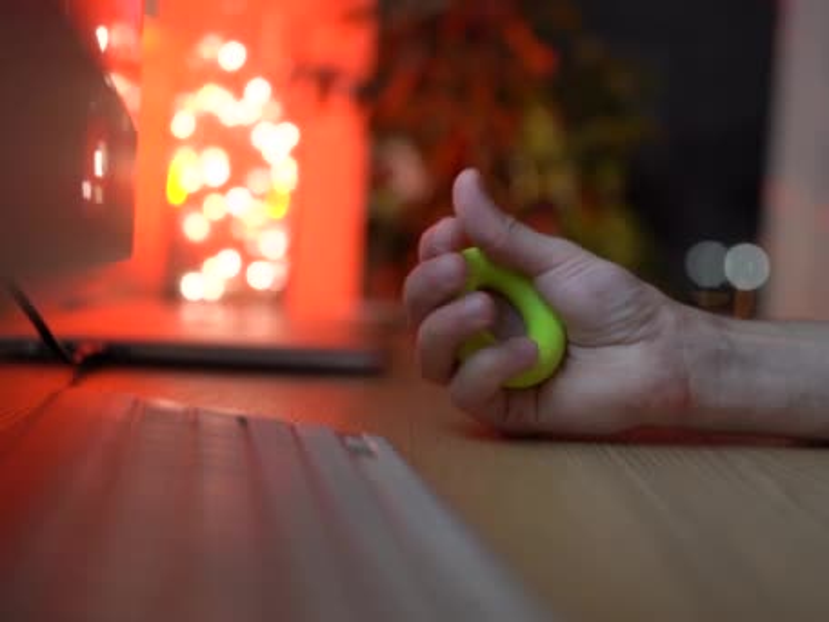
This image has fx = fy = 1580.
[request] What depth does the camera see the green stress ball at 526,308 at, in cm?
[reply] 61.8 centimeters
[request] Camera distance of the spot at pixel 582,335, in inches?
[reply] 24.2 inches
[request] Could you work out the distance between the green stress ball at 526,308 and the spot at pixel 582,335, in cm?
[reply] 2.5 centimeters
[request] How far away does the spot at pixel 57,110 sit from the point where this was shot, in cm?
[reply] 50.2 centimeters
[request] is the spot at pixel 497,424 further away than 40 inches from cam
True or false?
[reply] false
